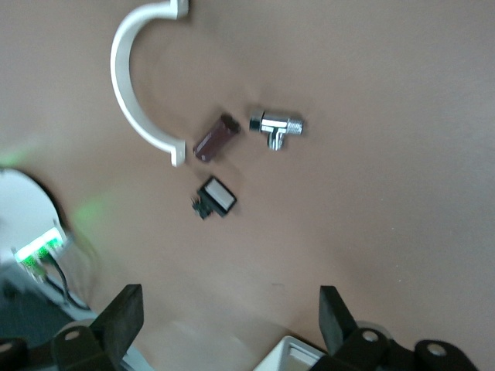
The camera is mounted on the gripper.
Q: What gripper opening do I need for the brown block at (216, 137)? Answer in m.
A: approx. 0.024 m
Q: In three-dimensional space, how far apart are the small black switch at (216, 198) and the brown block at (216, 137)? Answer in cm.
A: approx. 8.5 cm
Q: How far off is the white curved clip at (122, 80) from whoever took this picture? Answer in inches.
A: approx. 14.4 in
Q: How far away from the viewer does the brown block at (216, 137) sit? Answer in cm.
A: approx. 34.6 cm
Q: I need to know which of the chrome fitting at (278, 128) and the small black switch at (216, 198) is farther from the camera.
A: the small black switch
